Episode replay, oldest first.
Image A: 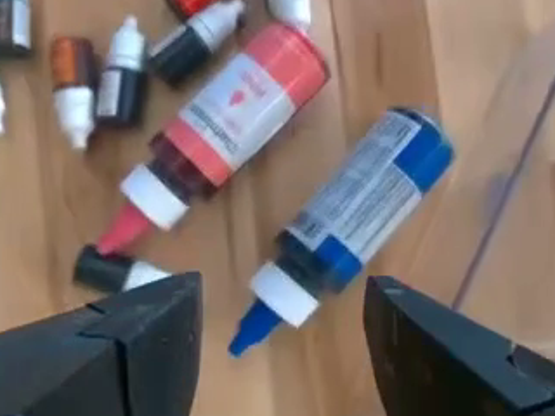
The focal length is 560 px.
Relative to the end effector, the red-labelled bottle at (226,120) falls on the left.
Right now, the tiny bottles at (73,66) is 17.6 cm from the gripper tips.
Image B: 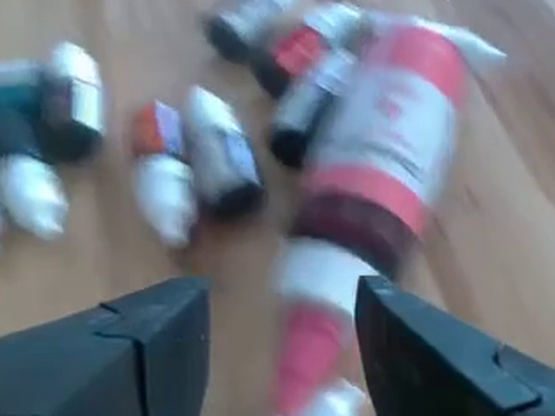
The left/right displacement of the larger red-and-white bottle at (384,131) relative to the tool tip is 3.0 cm right.
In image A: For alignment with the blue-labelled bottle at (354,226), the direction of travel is right.
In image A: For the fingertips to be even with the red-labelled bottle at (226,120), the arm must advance 12.4 cm.
